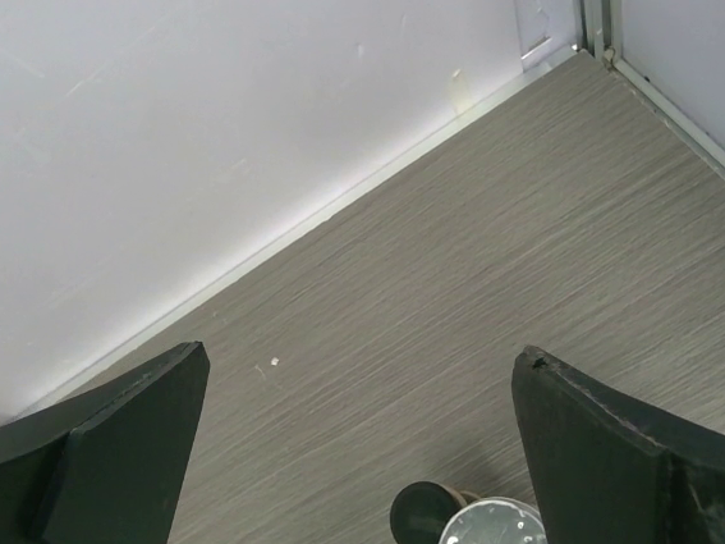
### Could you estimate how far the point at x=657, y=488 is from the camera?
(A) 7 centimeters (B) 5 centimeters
A

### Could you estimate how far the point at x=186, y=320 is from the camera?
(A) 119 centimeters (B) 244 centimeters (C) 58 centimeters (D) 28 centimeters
C

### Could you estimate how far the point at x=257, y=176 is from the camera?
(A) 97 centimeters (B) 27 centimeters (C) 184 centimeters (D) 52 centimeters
D

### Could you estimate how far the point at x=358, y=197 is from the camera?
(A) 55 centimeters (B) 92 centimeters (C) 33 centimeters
A

